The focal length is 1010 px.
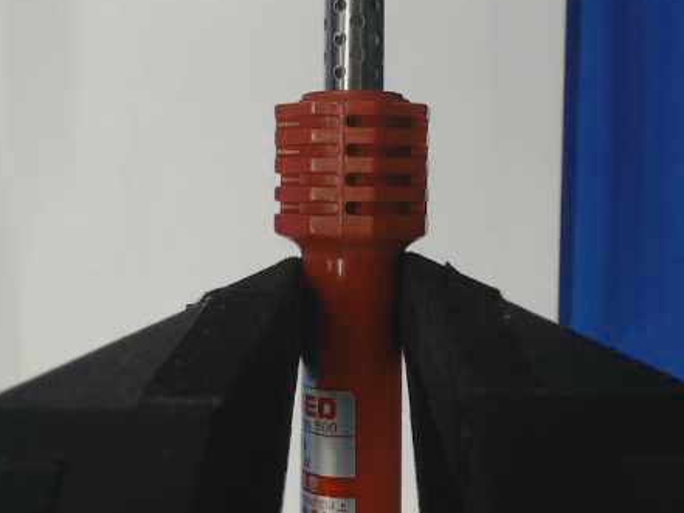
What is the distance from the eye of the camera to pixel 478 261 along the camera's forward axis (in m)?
0.334

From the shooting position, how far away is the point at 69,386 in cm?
8.9

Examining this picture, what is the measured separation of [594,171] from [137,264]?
6.08 inches

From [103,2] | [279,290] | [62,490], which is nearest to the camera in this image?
[62,490]

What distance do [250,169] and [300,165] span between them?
0.537 ft

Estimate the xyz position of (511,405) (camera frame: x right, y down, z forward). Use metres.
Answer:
(0.014, 0.012, 0.083)

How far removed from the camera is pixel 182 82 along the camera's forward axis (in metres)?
0.306

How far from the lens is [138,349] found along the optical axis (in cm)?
10.1

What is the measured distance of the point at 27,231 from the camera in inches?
12.09

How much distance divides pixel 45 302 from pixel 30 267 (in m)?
0.012

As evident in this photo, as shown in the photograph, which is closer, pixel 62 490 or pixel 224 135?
pixel 62 490

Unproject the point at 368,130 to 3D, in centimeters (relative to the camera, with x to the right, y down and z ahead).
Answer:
(0.4, -1.9, 15.0)

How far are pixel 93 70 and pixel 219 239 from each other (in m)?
0.064

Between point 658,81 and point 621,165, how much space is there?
31 millimetres

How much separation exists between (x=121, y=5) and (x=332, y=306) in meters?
0.179

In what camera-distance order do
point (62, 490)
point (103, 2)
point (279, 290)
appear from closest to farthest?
point (62, 490), point (279, 290), point (103, 2)

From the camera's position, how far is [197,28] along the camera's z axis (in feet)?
0.998

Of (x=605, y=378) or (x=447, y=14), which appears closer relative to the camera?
(x=605, y=378)

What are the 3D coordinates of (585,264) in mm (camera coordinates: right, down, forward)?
(84, 3, 345)

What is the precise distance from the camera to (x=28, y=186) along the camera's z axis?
30.5 centimetres

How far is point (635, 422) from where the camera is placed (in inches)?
3.19

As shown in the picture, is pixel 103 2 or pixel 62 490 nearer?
pixel 62 490

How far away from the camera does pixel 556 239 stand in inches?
13.29
